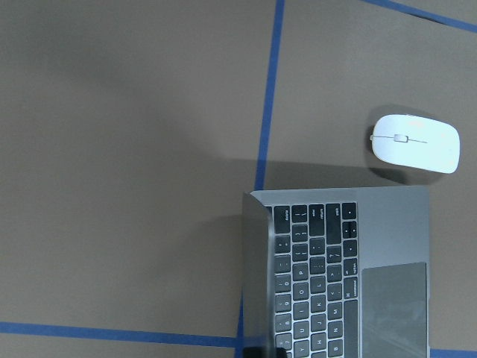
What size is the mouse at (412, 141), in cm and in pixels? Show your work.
Real size ≈ 10.8 cm
Opposite edges: (372, 134), (460, 150)
Size in pixels = √((460 − 372)² + (150 − 134)²) = 89 px
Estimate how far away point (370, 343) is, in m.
0.320
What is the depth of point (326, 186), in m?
0.388
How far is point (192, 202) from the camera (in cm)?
35.7
